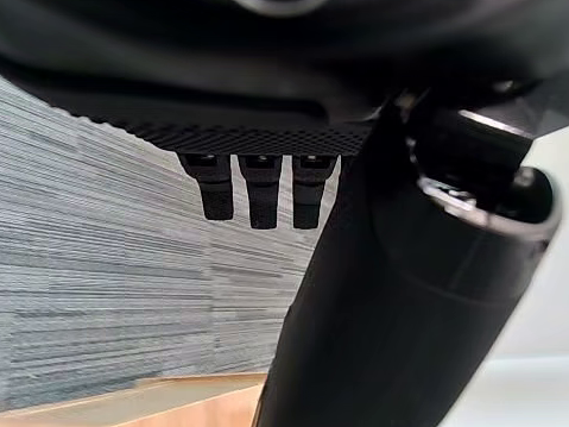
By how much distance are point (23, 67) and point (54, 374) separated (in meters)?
0.772

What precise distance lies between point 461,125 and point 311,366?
0.052 metres

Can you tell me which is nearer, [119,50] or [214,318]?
[119,50]

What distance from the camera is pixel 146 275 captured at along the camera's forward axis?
856 millimetres

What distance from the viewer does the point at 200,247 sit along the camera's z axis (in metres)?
1.016

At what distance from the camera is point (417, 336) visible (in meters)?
0.062

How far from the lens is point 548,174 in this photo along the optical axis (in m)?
0.064

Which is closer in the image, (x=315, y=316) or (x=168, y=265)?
(x=315, y=316)

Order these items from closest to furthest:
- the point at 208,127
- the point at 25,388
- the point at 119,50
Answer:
1. the point at 119,50
2. the point at 208,127
3. the point at 25,388

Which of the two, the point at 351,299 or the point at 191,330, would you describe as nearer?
the point at 351,299

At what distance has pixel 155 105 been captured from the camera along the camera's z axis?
6.4cm

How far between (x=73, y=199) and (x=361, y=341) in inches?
32.60

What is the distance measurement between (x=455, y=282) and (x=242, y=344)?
3.595 feet

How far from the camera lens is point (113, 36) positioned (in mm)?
49

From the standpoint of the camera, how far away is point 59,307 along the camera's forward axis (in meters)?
0.688

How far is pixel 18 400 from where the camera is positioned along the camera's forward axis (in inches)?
23.53

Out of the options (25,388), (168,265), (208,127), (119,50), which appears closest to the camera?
(119,50)

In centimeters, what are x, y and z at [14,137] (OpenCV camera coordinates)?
(-50.5, -14.1, 69.2)

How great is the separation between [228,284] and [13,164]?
0.601 meters

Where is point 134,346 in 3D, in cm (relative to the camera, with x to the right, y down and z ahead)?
(-33.0, 29.3, 79.2)

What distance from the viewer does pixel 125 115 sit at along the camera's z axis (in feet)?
0.227

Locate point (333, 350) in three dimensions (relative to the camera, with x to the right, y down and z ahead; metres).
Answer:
(0.009, 0.026, 0.068)
